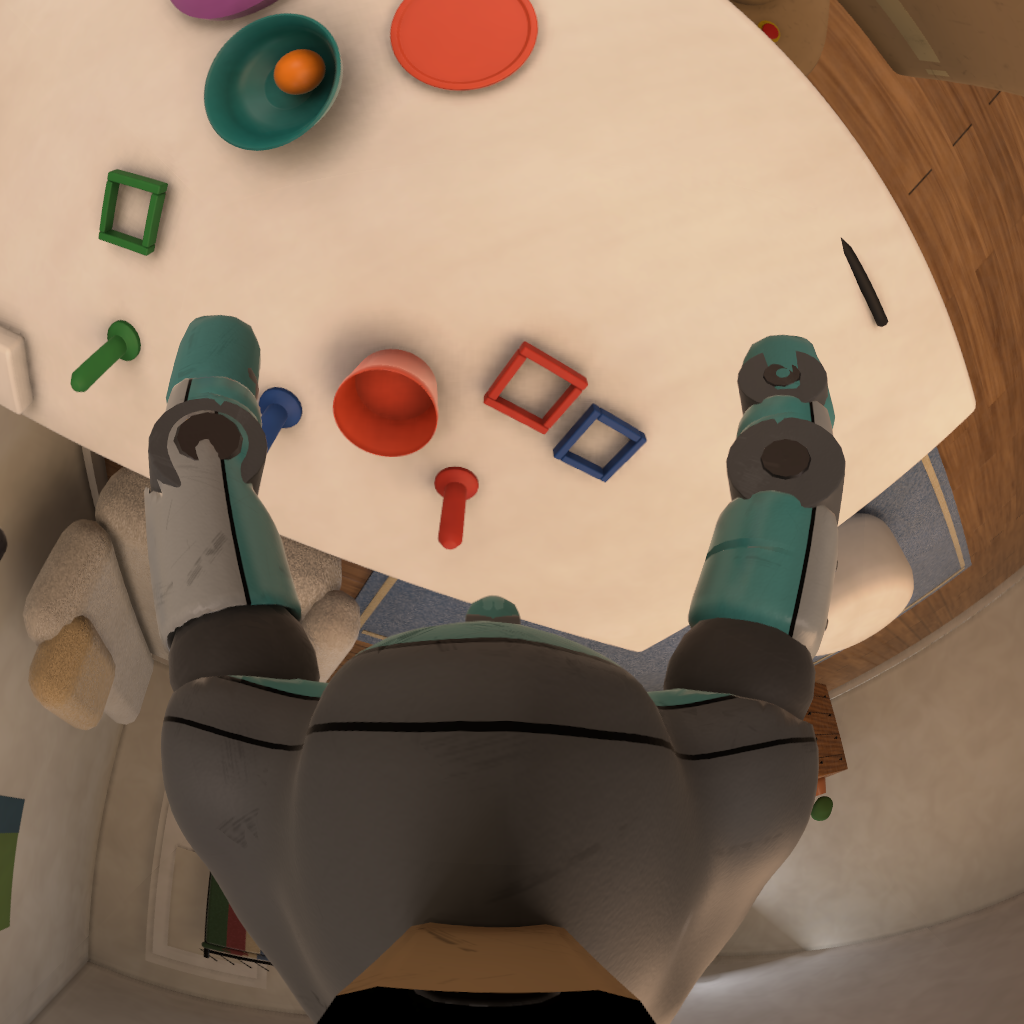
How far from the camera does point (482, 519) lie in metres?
0.568

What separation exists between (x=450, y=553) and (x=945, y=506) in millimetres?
2566

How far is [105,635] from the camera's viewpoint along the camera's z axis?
1.099 meters

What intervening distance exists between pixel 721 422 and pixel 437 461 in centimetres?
32.0

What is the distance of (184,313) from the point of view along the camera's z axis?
13.30 inches

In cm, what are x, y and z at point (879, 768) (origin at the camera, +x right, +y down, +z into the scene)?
(375.5, 262.1, 295.2)

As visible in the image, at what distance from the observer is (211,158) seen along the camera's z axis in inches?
9.16

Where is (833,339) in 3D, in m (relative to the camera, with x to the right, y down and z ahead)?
(0.337, -0.181, 0.362)

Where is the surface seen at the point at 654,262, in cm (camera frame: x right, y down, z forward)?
(12.1, -21.2, 32.8)

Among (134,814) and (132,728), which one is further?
(132,728)

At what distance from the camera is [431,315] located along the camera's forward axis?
1.207ft

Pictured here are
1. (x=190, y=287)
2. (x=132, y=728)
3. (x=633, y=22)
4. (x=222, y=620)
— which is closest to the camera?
(x=222, y=620)

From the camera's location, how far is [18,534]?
2.976 ft

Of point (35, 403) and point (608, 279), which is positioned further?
point (35, 403)

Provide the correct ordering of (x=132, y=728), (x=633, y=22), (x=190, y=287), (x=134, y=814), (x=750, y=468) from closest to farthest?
(x=750, y=468) → (x=633, y=22) → (x=190, y=287) → (x=134, y=814) → (x=132, y=728)

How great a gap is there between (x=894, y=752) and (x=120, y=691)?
6.025m

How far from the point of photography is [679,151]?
0.253 m

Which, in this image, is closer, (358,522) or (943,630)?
(358,522)

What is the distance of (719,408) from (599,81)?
0.340 m

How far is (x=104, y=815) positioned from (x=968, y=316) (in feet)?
19.210

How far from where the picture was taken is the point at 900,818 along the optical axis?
8.078 ft

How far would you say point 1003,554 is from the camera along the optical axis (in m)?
2.049

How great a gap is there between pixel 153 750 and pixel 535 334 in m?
4.242
